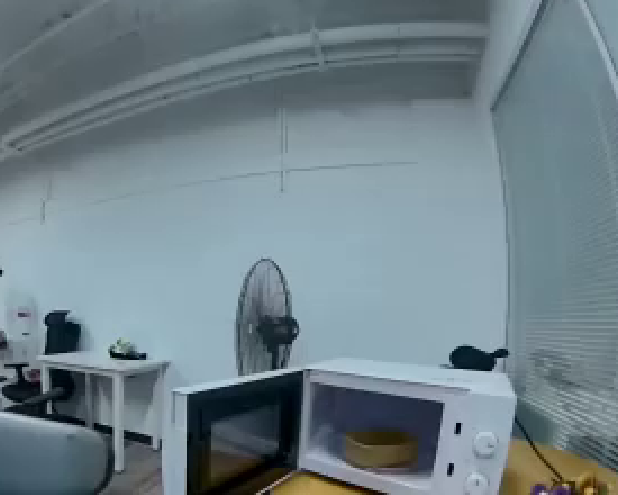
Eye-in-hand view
Need depth of the microwave located at (459,433) from the camera. (in m) Reply in plain English. The camera is 0.56 m from the microwave located at (459,433).
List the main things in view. Microwave, round tan container, fan, white table, office chair, window blinds
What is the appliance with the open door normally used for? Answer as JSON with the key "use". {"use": "heating food"}
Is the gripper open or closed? Can't tell; gripper not clearly visible
How far is the standing fan located at (264,309) from where the picture was taken in m? Reply in plain English. Looks like 1.83 m.
Not the pixel distance, the real one: how far is the standing fan located at (264,309) from the surface at (403,334) in m? Reply in plain English. 0.88 m
how far away is the spot located at (383,448) from the camera in this shot
(in m) Reply in plain English. 0.64 m or so.
